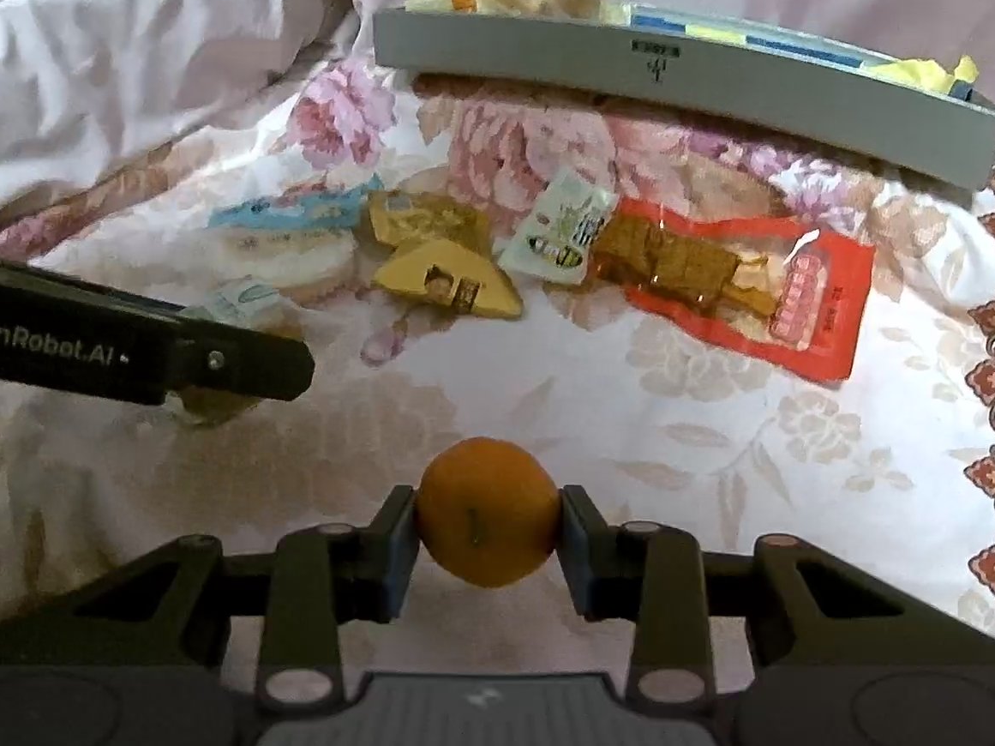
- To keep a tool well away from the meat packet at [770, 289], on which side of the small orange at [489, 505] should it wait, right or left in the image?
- Left.
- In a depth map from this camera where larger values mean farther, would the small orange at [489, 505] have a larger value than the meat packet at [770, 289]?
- No.
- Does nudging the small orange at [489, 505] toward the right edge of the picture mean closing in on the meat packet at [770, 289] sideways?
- Yes.
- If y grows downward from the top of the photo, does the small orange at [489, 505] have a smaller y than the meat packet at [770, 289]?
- No.
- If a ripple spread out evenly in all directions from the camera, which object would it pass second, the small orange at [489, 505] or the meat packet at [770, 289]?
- The meat packet.
